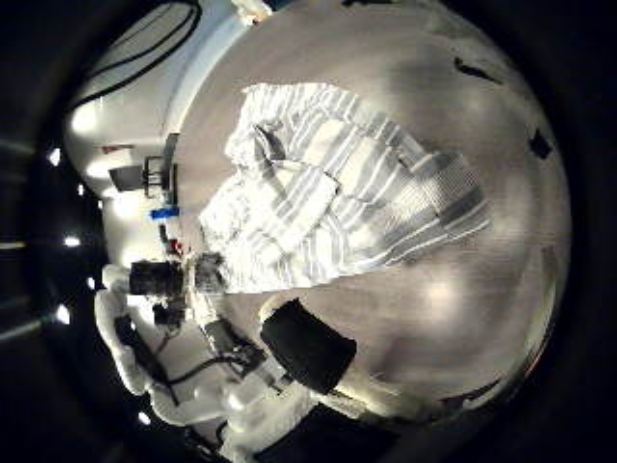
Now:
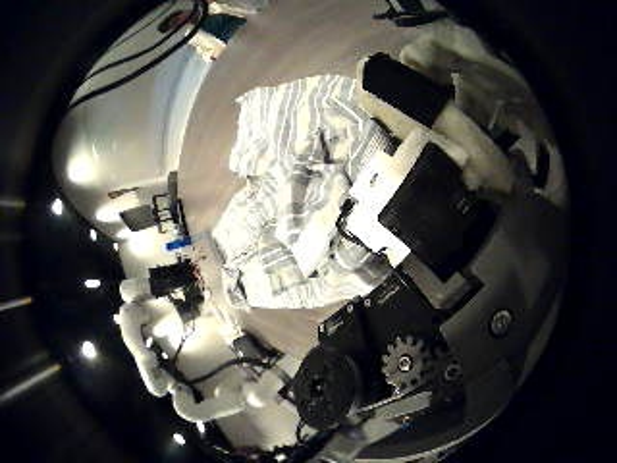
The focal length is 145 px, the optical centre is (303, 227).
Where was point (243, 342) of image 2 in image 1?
[219, 330]
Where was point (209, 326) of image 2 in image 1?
hidden
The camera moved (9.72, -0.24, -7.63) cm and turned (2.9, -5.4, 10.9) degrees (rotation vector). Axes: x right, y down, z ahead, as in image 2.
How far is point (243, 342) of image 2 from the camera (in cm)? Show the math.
Same point in image 1: (219, 330)
Lens distortion: too large to triangulate
Depth by eye ≈ 137.4 cm
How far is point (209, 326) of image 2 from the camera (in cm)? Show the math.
Same point in image 1: hidden, so can't triangulate
Depth by eye ≈ 348.6 cm
